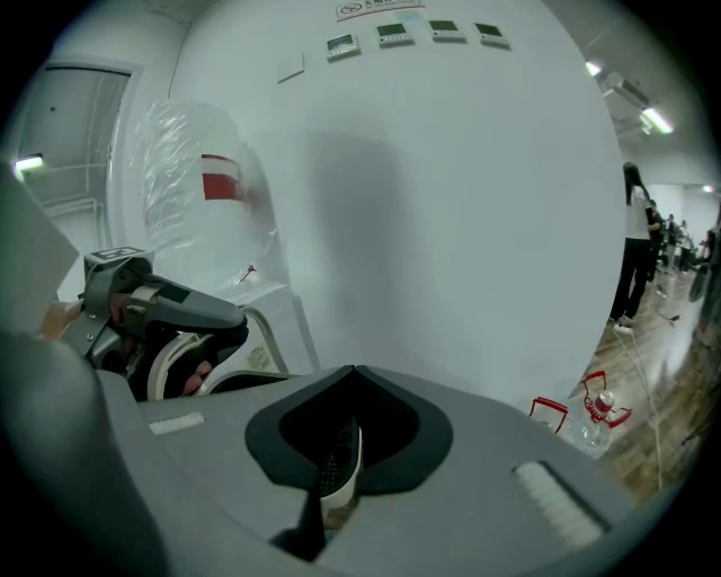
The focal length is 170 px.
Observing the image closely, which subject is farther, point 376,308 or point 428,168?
point 376,308

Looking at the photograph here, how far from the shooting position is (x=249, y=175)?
0.368m

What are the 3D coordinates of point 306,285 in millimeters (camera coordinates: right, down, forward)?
(-143, -2, 439)

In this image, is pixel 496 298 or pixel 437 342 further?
pixel 437 342

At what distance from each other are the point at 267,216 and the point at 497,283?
580 mm

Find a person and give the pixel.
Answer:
(638, 254)

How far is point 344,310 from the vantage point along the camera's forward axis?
0.436m

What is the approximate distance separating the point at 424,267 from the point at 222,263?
0.422 metres

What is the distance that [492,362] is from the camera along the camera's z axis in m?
0.378

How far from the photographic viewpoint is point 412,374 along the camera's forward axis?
0.455 metres

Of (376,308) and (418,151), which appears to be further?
(376,308)

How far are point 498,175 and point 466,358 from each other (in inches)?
17.37

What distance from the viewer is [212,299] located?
119 mm

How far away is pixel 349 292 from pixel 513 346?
1.503 ft

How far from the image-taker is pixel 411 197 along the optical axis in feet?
1.015

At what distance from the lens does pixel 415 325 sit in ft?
1.312

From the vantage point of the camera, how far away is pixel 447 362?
0.412 metres

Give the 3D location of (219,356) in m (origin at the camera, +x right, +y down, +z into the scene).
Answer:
(-0.127, 0.063, 0.120)
